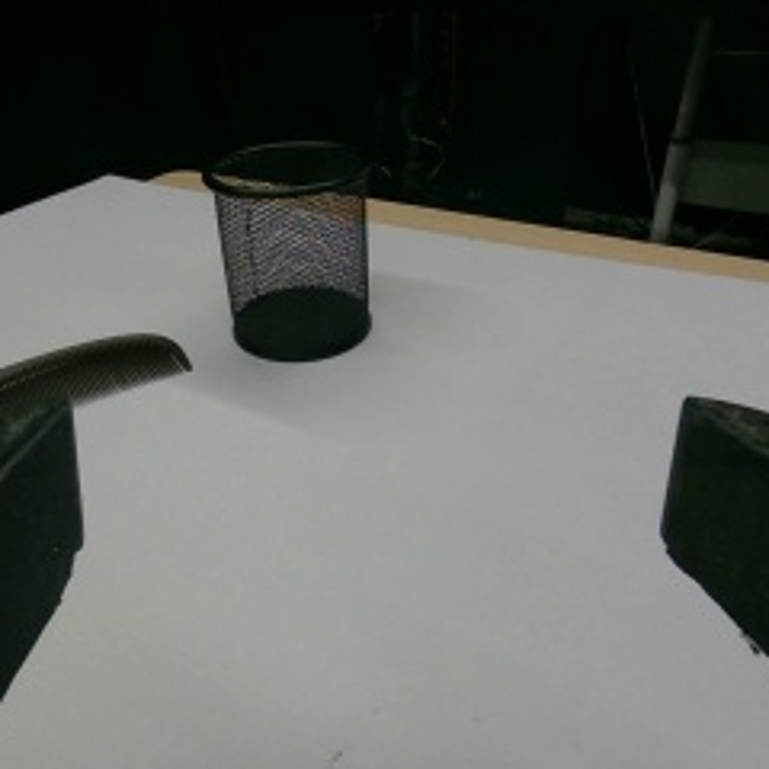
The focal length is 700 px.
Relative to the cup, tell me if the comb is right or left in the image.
left
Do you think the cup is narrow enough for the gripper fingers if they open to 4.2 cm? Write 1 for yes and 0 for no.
0
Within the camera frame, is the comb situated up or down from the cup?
down
